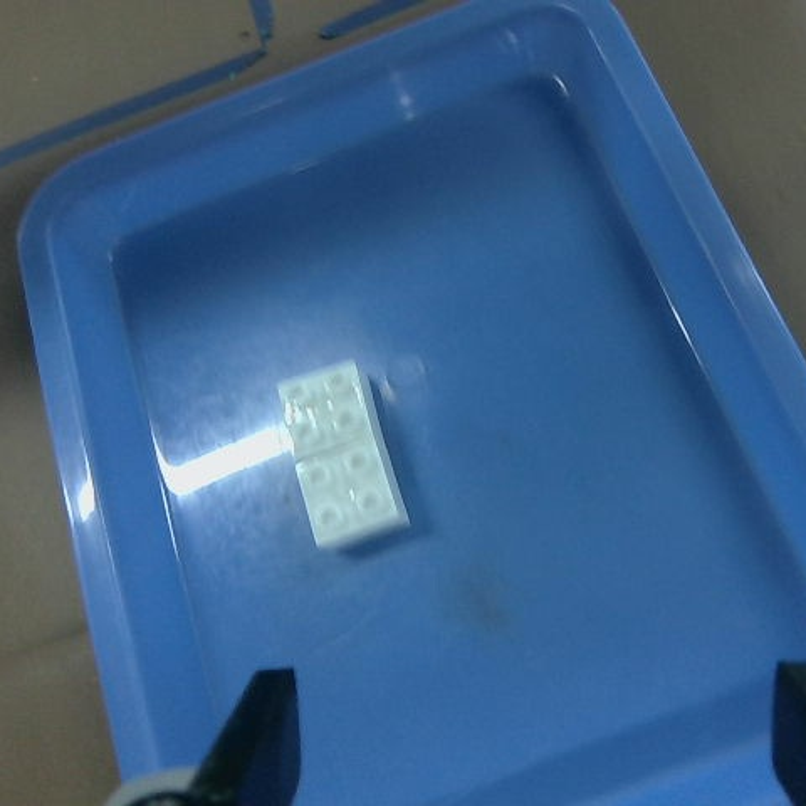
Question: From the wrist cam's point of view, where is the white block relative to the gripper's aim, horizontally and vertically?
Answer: left: 60 mm / up: 17 mm

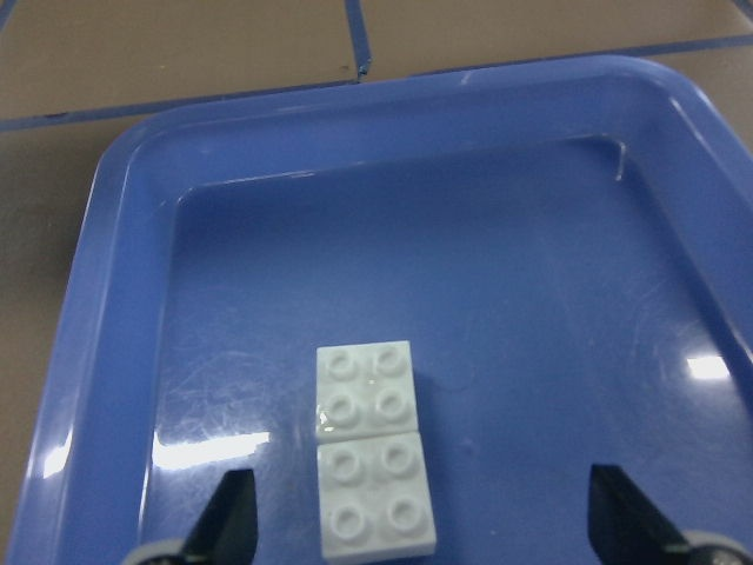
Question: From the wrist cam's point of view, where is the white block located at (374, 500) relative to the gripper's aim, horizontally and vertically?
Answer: left: 13 mm / down: 6 mm

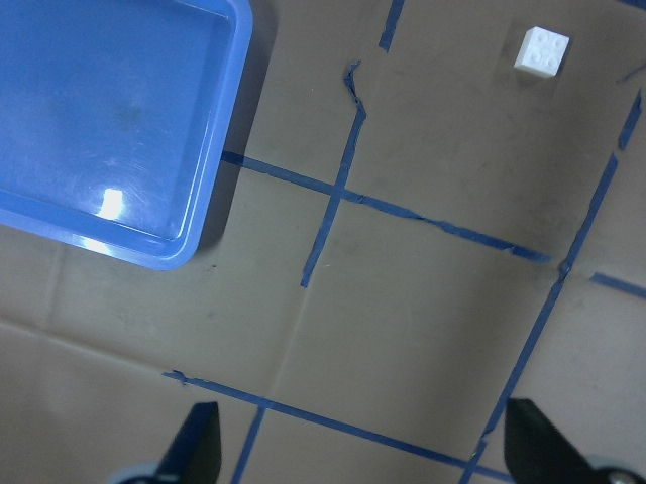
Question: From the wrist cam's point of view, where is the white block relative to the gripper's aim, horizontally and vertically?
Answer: right: 173 mm / up: 196 mm

